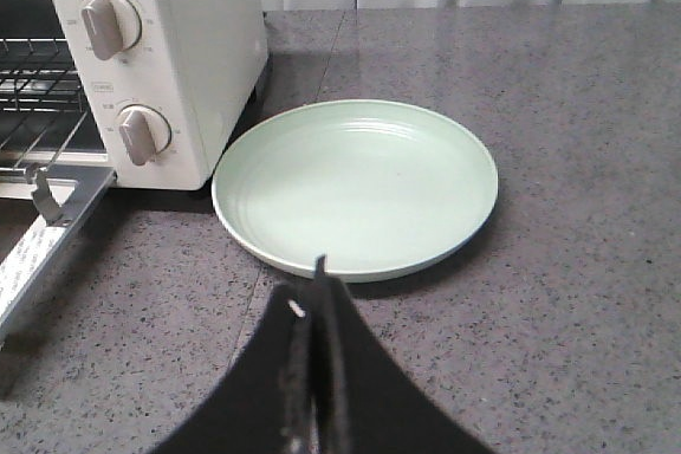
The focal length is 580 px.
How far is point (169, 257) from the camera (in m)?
0.392
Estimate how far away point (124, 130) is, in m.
0.358
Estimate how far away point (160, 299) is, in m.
0.362
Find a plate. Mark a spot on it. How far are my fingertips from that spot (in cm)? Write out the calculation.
Where the fingertips would meet: at (313, 327), depth ≈ 11.7 cm
Plate: at (380, 186), depth ≈ 42.6 cm
Ahead = object depth − fingertip depth = 42.6 − 11.7 = 30.9 cm
Right of the fingertips ≈ 5.6 cm
Down from the fingertips ≈ -1.8 cm
Total distance = √(ahead² + right² + down²) = √(30.9² + 5.6² + (-1.8)²) = 31.5 cm
